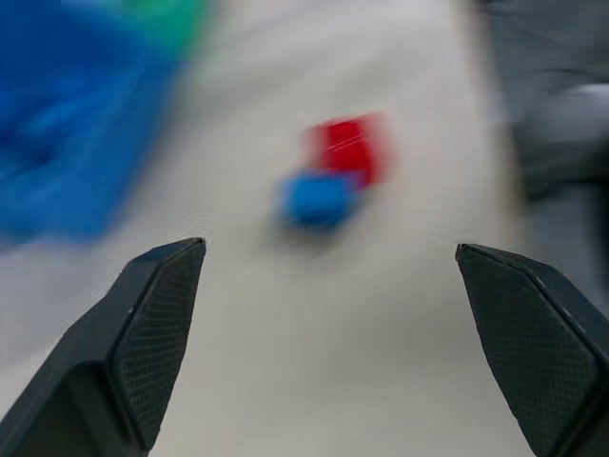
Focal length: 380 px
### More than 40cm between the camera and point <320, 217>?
No.

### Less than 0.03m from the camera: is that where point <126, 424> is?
No.

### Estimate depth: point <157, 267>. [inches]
2.9in.

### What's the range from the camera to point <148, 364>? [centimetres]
6.7cm.

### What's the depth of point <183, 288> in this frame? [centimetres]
8.5cm.

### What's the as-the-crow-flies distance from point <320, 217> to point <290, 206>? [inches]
0.7in.

